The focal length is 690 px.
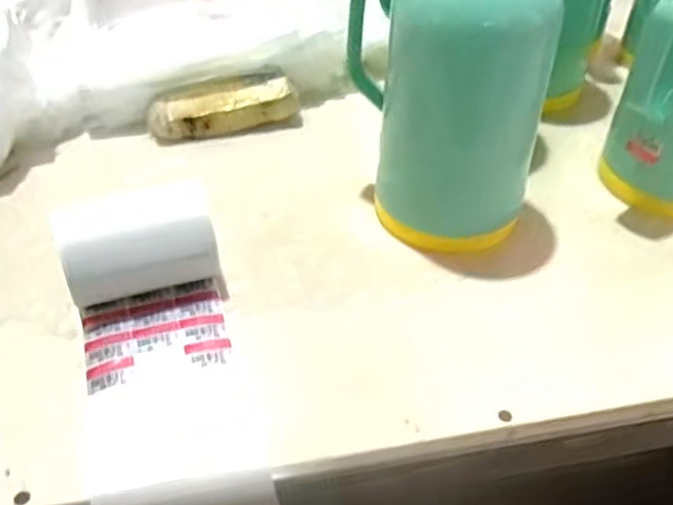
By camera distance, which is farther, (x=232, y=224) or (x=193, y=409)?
(x=232, y=224)

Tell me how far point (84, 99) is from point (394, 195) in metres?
0.356

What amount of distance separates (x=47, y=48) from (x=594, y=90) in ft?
2.035

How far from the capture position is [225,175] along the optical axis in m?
0.687

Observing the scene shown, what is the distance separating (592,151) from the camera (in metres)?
0.704

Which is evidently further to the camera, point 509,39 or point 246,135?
point 246,135

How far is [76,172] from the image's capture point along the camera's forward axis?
0.688 metres

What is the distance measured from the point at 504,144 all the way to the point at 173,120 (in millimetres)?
339

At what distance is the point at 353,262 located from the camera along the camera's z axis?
1.918 feet

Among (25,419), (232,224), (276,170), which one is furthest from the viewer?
(276,170)

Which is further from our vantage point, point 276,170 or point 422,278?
point 276,170

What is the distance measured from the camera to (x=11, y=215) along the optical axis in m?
0.627

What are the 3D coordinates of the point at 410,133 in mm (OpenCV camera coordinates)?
(63, -100, 581)

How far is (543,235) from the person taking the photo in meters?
0.617

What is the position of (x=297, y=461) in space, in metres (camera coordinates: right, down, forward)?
(-0.025, 0.136, 0.448)

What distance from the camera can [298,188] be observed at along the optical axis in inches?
26.52

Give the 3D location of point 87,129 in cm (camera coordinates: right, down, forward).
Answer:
(-26.5, -13.1, 73.5)

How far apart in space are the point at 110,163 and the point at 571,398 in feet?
1.607

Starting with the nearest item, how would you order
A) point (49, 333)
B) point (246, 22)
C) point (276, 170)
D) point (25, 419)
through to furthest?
point (25, 419)
point (49, 333)
point (276, 170)
point (246, 22)

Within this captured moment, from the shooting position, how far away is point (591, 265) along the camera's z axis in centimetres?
59.3

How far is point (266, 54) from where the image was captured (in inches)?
29.02

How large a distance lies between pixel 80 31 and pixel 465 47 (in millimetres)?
479

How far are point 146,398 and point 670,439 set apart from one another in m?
0.373
